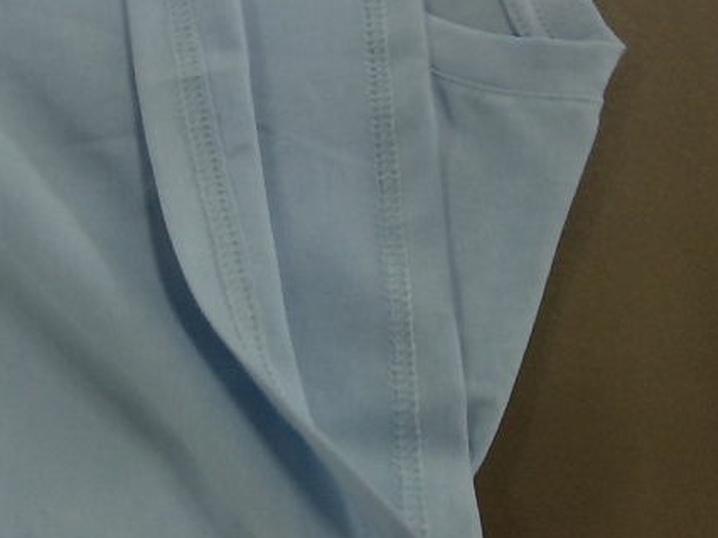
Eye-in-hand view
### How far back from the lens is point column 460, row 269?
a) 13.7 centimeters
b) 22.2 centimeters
b

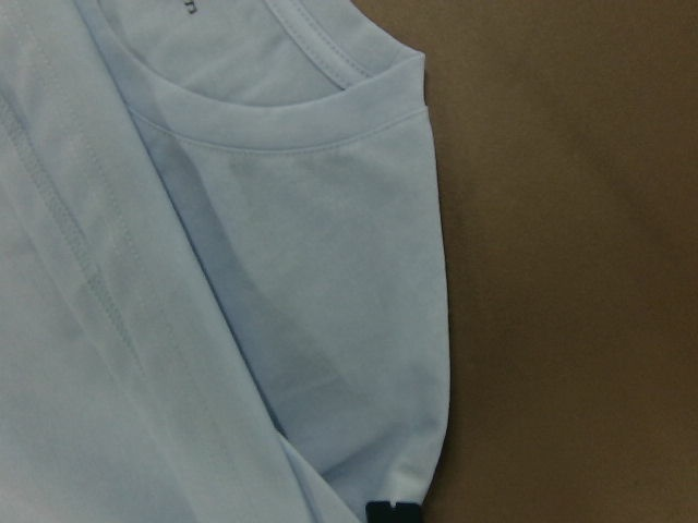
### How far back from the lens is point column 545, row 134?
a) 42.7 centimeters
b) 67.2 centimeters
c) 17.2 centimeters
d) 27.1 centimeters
c

